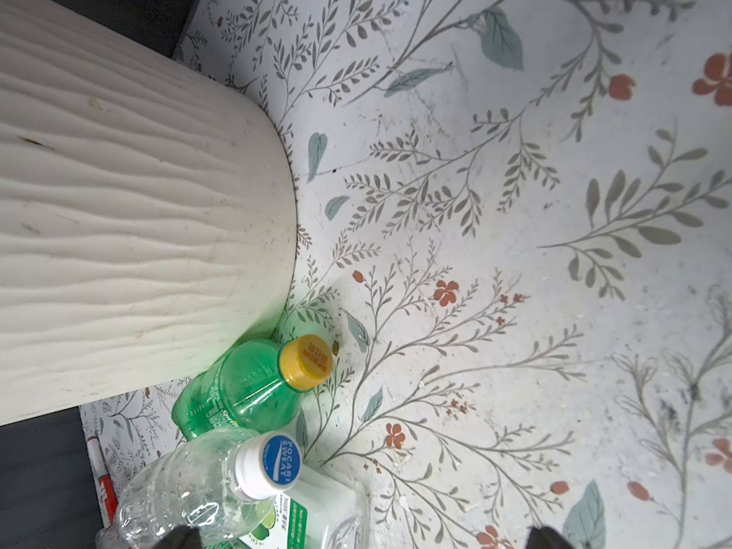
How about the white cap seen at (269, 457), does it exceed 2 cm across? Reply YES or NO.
YES
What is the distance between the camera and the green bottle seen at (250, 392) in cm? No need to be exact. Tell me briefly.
It's 25 cm away.
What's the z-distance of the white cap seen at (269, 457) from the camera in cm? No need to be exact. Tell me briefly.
Estimated at 21 cm.
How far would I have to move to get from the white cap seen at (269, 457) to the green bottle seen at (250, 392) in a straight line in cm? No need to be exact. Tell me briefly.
About 6 cm, straight-line.
